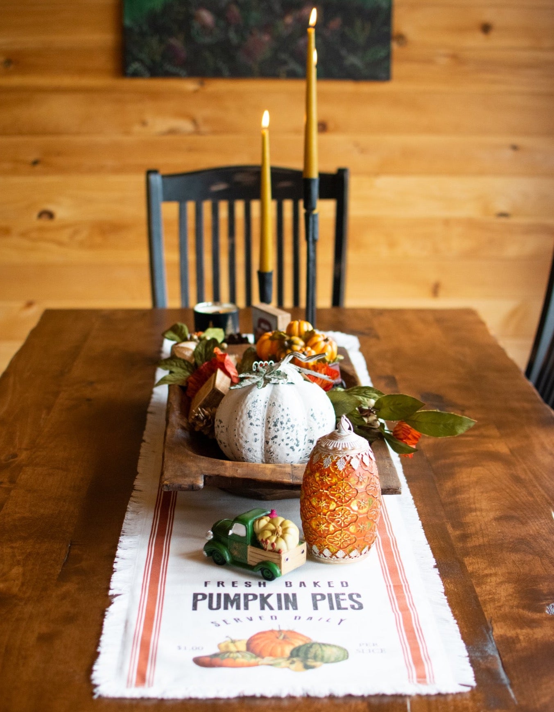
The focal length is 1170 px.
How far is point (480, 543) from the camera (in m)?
1.366
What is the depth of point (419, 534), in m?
1.380
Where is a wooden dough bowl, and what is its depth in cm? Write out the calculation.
Pixel: (241, 476)
Opposite edges: (164, 453), (393, 465)
Span in the image = √((393 - 164)² + (465 - 453)²) = 229 px
Real span ≈ 26.6 cm
Depth = focal length · real span / span in the image = 1170 · 26.6 / 229 = 135.9 cm
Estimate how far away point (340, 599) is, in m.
1.254
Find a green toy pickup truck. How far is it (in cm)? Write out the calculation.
Pixel: (249, 548)
Opposite edges: (208, 532), (300, 565)
Span in the image = √((300 - 208)² + (565 - 532)²) = 98 px
Real span ≈ 10.8 cm
Depth = focal length · real span / span in the image = 1170 · 10.8 / 98 = 128.9 cm
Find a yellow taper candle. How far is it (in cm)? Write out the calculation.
Pixel: (311, 105)
Opposite edges: (310, 177), (314, 7)
Span in the image = √((314 - 310)² + (177 - 7)²) = 170 px
Real span ≈ 23.8 cm
Depth = focal length · real span / span in the image = 1170 · 23.8 / 170 = 163.8 cm
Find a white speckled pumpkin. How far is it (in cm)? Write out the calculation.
Pixel: (274, 419)
Opposite edges: (215, 435), (331, 405)
Span in the image = √((331 - 215)² + (435 - 405)²) = 120 px
Real span ≈ 14.0 cm
Depth = focal length · real span / span in the image = 1170 · 14.0 / 120 = 136.5 cm
